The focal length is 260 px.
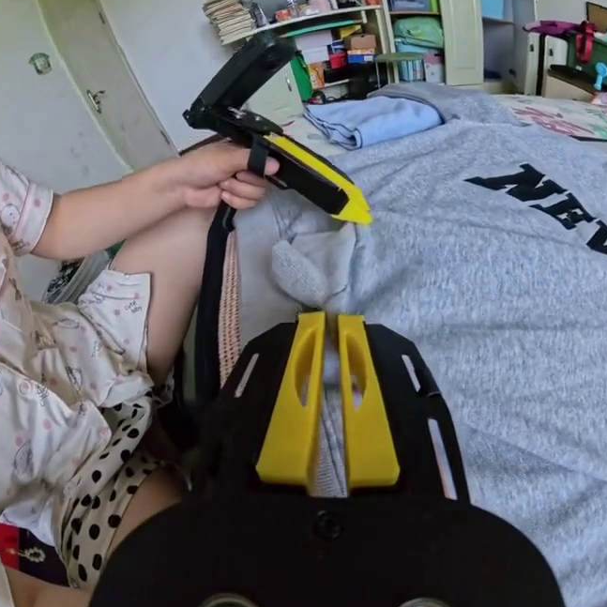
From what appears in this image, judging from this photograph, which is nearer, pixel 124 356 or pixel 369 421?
pixel 369 421

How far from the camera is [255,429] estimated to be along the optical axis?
0.229 ft

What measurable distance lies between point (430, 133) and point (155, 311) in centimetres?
56.3

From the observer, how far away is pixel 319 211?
31.9 cm

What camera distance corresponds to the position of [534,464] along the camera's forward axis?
106 mm

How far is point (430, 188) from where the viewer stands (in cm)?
29.2

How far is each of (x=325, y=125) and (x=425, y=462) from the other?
656mm

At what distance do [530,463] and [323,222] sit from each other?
302mm

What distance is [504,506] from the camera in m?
0.102

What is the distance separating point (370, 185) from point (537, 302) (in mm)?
253

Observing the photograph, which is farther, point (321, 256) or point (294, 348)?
point (321, 256)

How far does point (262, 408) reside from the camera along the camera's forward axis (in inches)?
2.99

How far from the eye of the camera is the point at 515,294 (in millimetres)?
175

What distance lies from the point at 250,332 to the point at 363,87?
2.605 m

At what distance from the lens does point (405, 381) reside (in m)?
0.080

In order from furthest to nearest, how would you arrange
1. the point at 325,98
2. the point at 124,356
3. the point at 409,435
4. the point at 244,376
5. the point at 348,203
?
1. the point at 325,98
2. the point at 124,356
3. the point at 348,203
4. the point at 244,376
5. the point at 409,435

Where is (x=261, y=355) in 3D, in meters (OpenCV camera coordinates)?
(-0.016, 0.019, 0.096)

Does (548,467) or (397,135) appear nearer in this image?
(548,467)

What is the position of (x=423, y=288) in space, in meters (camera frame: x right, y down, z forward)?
(0.097, -0.013, 0.202)

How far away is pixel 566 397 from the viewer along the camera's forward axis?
0.389 feet

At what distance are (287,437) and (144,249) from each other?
0.449 metres

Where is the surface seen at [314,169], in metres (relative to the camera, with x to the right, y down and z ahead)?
(0.008, -0.120, 0.224)

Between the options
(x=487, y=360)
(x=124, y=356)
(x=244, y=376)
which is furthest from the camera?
(x=124, y=356)
